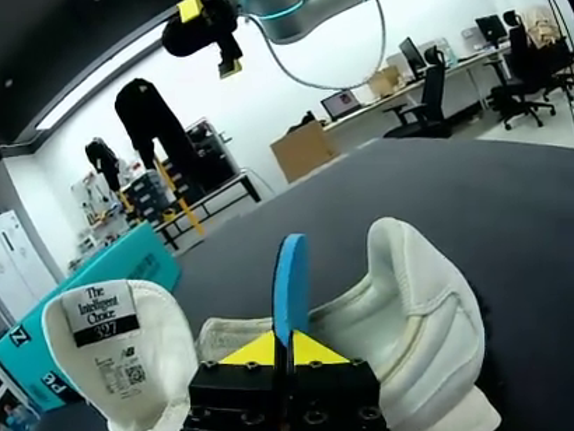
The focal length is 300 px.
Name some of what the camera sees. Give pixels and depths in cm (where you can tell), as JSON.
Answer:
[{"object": "white shoe", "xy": [423, 332]}, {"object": "thin blue insole", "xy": [289, 277]}, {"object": "tongue", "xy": [115, 339], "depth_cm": 11.4}]

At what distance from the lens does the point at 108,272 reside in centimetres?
41.9

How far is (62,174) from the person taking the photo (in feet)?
9.647

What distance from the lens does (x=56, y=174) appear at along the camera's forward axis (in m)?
2.928

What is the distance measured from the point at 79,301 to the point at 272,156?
10.266 ft

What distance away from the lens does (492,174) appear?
334 millimetres

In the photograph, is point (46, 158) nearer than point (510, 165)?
No

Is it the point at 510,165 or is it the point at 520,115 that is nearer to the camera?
the point at 510,165

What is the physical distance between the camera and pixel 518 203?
250mm

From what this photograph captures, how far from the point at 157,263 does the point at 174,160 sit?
171.7 cm

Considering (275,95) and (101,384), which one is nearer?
(101,384)

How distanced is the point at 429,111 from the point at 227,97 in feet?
6.692

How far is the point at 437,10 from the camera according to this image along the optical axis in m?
2.899

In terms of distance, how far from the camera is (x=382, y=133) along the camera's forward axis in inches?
122.81

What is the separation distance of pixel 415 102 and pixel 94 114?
362.6cm

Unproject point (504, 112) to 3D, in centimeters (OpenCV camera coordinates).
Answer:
(235.3, -112.4, 242.0)

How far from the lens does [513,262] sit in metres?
0.195

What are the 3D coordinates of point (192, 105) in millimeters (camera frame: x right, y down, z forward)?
(-1027, -1200, 2955)
